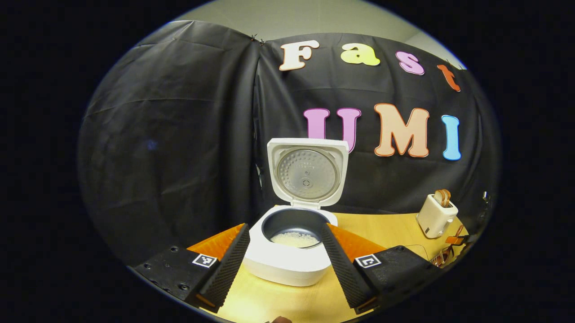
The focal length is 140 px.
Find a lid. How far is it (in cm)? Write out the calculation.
Location: (308, 159)
Endpoints: (270, 171), (345, 175)
Span in pixels = sqrt((345 - 270)**2 + (175 - 171)**2) = 75 px
Real span ~ 22.2 cm
Depth = focal length * real span / span in pixels = 140 * 22.2 / 75 = 41.4 cm
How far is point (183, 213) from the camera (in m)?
0.46
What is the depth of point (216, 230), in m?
0.60
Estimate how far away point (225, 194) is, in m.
0.68
